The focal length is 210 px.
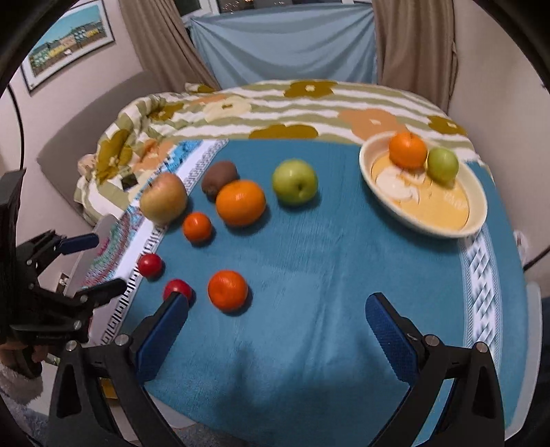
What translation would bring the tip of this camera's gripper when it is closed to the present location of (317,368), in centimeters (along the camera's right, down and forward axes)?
(3.5, 8.0, 2.6)

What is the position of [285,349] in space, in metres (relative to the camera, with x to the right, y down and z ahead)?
(0.009, 0.102, 0.170)

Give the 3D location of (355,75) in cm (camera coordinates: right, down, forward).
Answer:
(56.4, -112.7, 108.9)

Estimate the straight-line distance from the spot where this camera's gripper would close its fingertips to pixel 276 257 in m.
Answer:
0.096

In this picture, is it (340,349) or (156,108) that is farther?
(156,108)

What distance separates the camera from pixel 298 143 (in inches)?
13.54

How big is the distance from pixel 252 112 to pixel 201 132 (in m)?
0.254

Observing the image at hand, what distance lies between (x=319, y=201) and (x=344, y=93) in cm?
92.3

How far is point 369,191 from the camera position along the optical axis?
255mm

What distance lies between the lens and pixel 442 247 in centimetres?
19.3

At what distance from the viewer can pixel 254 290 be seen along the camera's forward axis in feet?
0.679

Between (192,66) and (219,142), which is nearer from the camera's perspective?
(219,142)

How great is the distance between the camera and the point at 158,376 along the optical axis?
0.162 meters

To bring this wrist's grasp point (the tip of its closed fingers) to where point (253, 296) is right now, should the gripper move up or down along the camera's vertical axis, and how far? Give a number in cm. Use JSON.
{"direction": "down", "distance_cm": 2.5}

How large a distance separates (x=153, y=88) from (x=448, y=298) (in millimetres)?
1925

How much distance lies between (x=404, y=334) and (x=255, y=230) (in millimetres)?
202

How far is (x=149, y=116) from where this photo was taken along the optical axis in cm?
90.1

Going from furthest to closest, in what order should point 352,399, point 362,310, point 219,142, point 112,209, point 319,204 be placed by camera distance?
point 112,209 → point 219,142 → point 319,204 → point 362,310 → point 352,399

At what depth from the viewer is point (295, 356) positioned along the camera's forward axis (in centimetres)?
16.5

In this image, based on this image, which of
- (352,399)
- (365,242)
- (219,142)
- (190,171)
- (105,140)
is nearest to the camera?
(352,399)

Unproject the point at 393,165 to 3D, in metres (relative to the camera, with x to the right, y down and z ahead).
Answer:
(0.178, -0.105, 0.269)

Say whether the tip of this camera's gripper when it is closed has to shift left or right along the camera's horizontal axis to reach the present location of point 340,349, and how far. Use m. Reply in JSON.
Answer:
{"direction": "right", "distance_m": 0.057}

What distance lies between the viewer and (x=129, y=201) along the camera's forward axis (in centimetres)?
63.3

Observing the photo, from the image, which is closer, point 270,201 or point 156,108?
point 270,201

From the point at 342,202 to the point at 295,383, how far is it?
8.21 inches

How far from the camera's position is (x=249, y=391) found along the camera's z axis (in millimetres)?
150

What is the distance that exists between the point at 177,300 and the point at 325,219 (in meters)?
0.187
